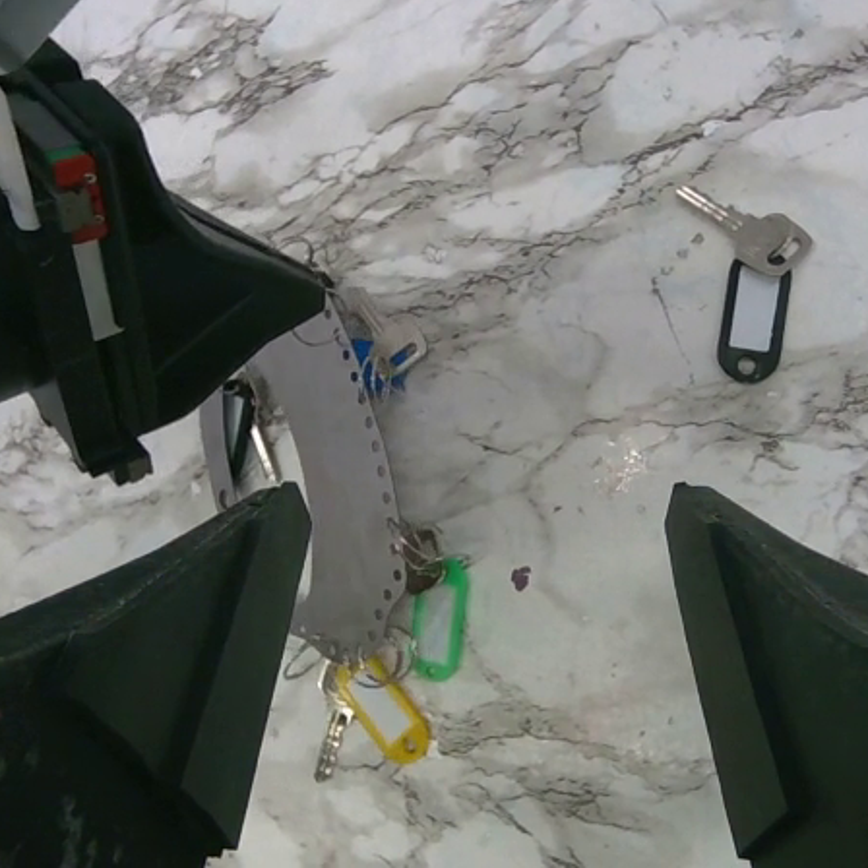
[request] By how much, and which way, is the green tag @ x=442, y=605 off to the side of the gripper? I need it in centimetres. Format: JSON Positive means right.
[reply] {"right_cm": -2.1}
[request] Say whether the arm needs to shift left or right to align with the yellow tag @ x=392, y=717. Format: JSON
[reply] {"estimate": "left"}
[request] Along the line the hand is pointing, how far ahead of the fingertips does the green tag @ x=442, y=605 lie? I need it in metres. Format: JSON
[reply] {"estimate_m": 0.054}
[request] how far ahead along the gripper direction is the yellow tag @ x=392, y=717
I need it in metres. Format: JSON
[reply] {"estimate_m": 0.020}
